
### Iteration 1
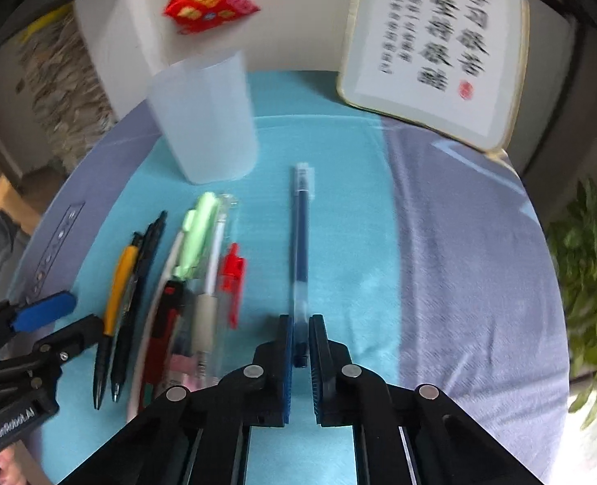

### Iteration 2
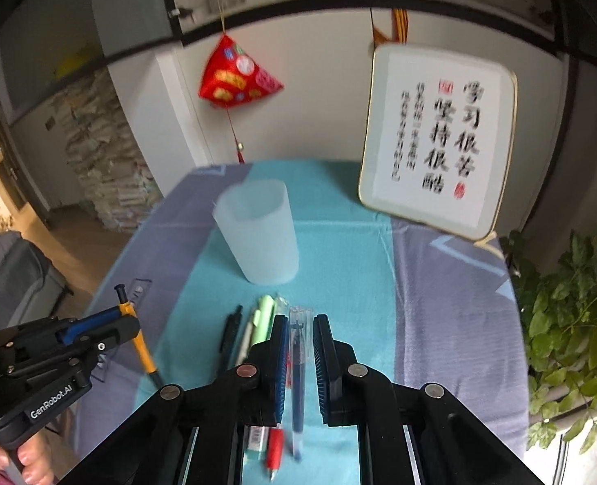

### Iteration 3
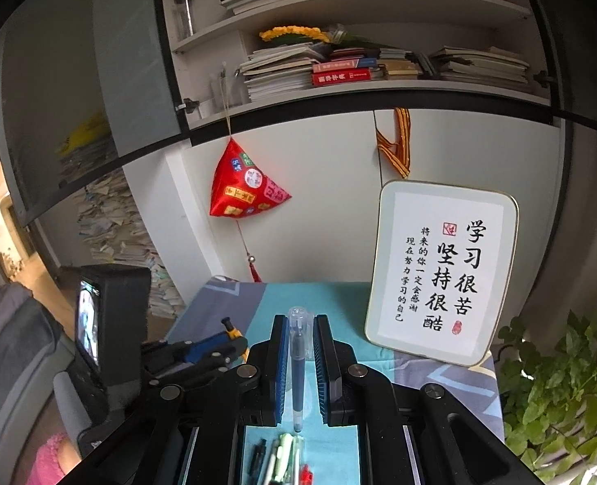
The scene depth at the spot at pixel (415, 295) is 31 cm.
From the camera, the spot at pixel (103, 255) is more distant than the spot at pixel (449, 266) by 91 cm.
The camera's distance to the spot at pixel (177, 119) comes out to 60 cm.
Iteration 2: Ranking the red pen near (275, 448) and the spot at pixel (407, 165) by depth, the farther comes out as the spot at pixel (407, 165).
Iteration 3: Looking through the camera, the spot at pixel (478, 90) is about 38 cm away.
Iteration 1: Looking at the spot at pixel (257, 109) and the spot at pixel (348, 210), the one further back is the spot at pixel (257, 109).
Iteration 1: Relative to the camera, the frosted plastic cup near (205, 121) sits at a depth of 15 cm.
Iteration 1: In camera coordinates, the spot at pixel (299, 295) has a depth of 13 cm.
